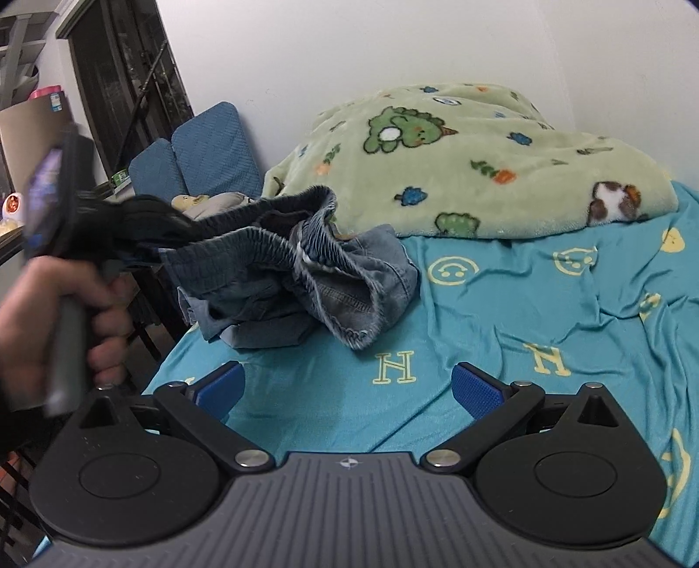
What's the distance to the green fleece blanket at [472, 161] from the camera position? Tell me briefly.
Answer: 0.516m, roughly.
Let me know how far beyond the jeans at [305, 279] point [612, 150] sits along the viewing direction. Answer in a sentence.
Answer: It's 0.100m deeper.
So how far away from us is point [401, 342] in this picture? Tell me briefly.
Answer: 0.320m, roughly.
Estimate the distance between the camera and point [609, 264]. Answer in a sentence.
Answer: It's 0.298m away.
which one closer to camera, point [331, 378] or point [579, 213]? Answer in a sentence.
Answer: Point [331, 378] sits closer.
